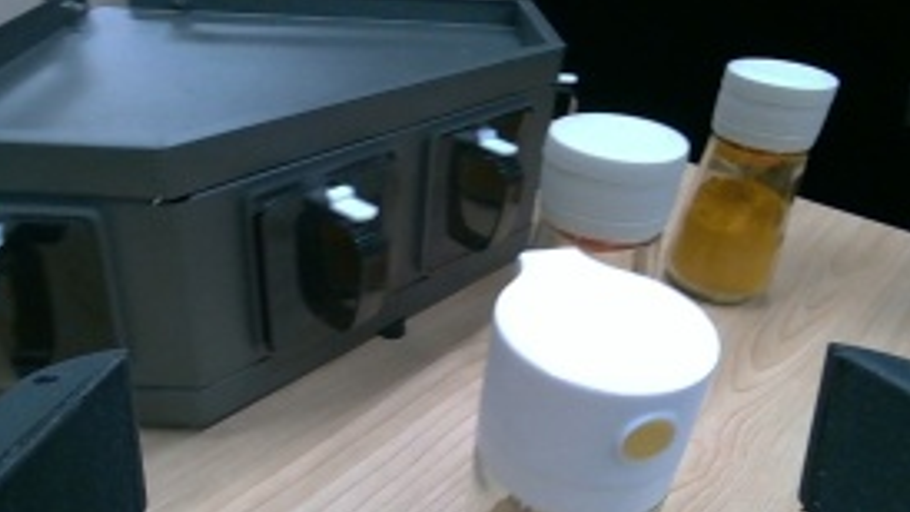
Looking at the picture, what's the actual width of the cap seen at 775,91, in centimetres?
Approximately 5.4 cm
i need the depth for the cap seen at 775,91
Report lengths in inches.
Approximately 15.0 in
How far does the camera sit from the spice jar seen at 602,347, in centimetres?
Approximately 18.6 cm
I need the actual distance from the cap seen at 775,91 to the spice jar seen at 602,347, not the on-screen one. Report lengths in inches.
Approximately 10.9 in
